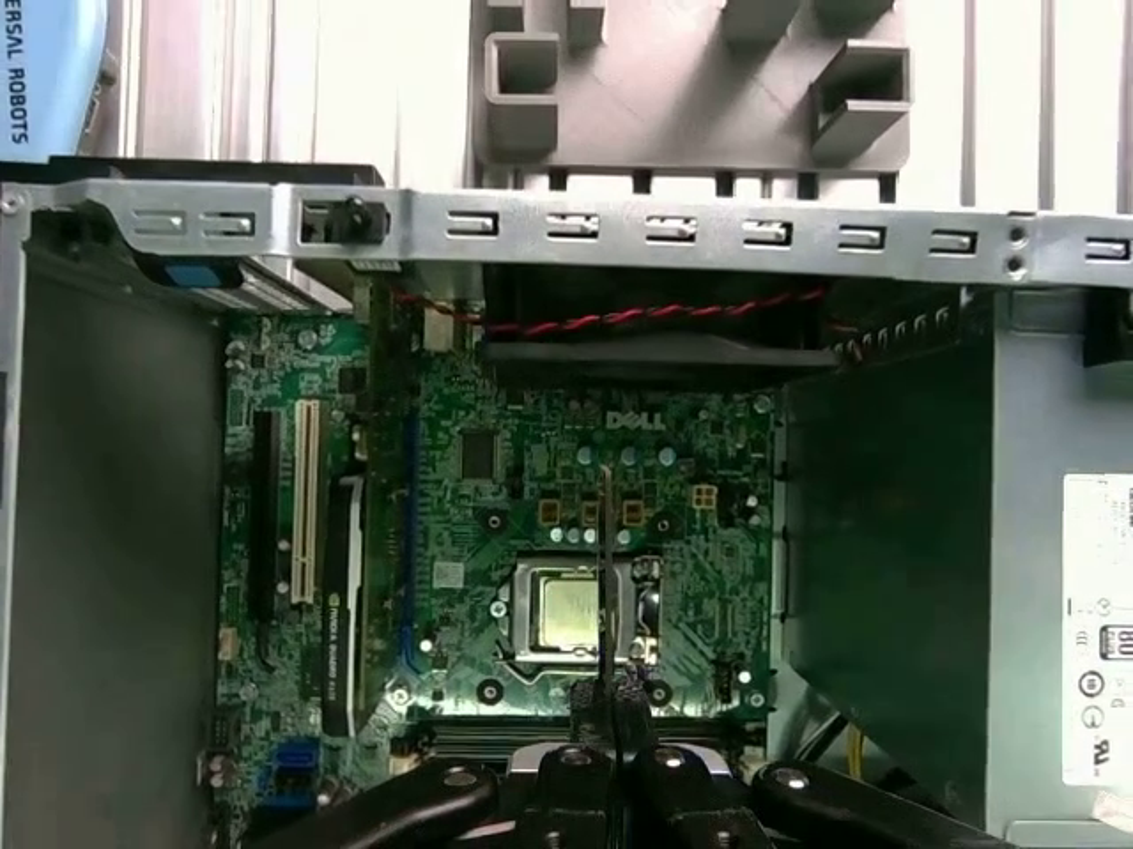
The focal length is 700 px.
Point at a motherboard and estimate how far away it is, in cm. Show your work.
Position in the image: (415, 526)
Edges: (221, 571), (770, 575)
Apparent size = √((770 − 221)² + (575 − 571)²) = 549 px
Physical size ≈ 24.3 cm
Distance from the camera = focal length × physical size / apparent size = 700 × 24.3 / 549 = 31.0 cm
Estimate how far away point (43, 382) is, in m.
0.20
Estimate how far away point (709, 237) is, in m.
0.16
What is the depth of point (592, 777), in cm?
10.5
